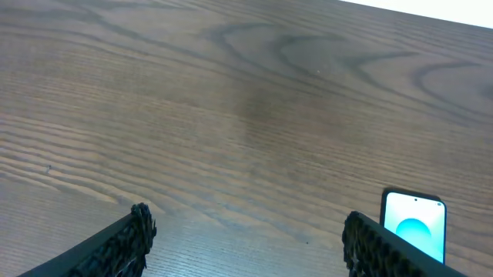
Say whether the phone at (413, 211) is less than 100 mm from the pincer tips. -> no
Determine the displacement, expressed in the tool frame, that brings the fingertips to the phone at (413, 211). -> right by 201 mm, down by 139 mm, forward by 161 mm
